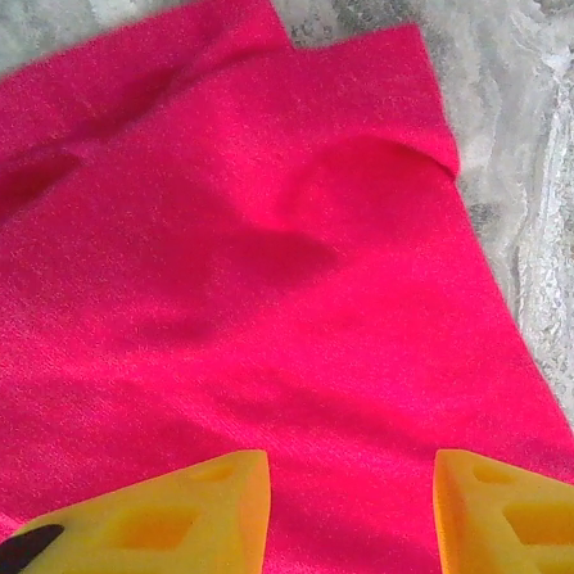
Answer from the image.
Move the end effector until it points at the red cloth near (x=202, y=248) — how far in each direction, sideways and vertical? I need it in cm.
3.8 to the left / 2.5 up
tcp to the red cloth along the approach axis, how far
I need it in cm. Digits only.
5.2
